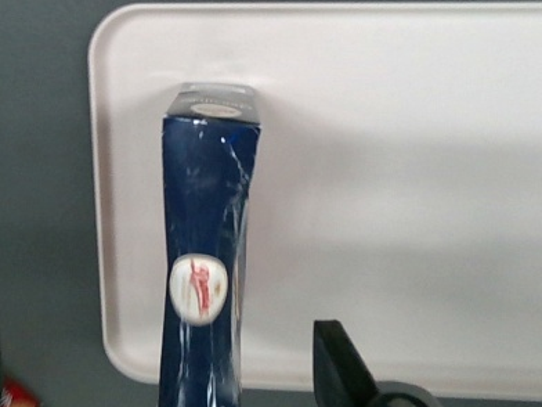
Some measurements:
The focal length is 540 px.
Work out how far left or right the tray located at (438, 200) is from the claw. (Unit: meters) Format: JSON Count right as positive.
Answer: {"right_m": 0.176}
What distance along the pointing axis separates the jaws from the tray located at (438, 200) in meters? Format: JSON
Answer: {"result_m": 0.187}
